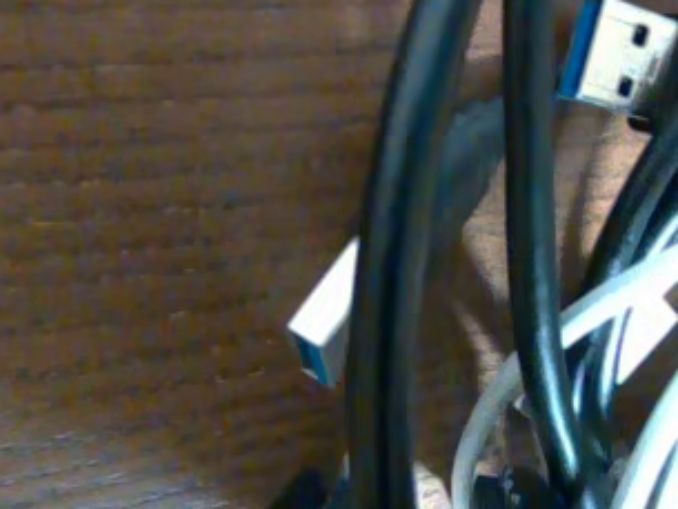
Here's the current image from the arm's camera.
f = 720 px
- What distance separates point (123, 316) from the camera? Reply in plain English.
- I'd say 8.1 cm.
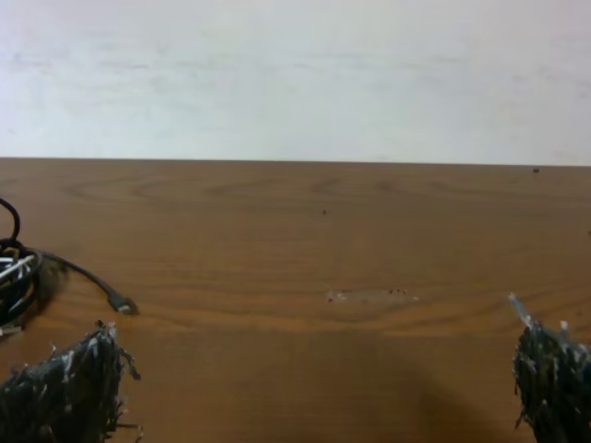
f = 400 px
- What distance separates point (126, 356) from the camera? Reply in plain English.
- I'd say 30.3 cm.
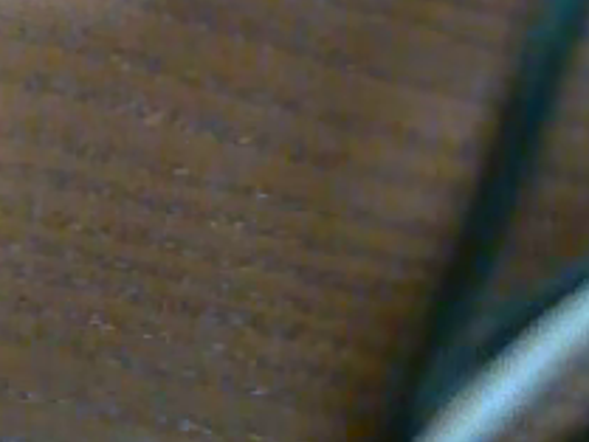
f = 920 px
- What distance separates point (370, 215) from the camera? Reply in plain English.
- I'd say 9.1 cm.
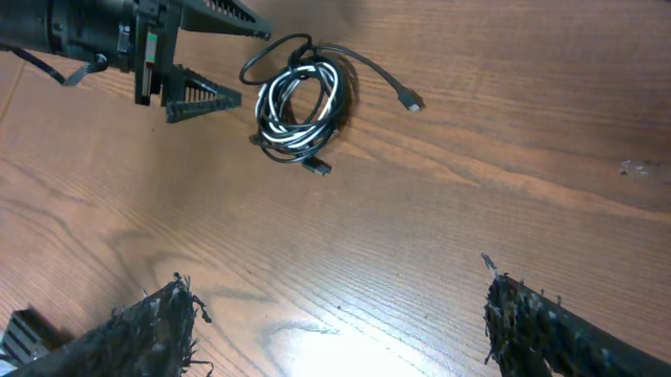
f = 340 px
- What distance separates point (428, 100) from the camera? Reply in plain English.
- I'd say 35.2 cm.
